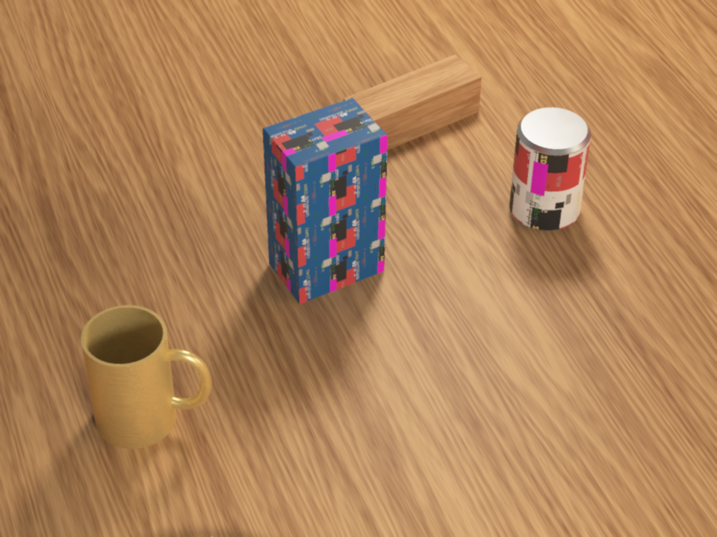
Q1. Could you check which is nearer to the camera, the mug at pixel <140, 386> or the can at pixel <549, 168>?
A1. mug

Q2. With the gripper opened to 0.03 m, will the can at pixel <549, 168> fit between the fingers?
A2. no

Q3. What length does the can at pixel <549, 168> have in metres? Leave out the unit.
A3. 0.13

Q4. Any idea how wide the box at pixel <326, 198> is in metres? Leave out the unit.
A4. 0.12

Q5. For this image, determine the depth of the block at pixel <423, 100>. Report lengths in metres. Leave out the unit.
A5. 1.63

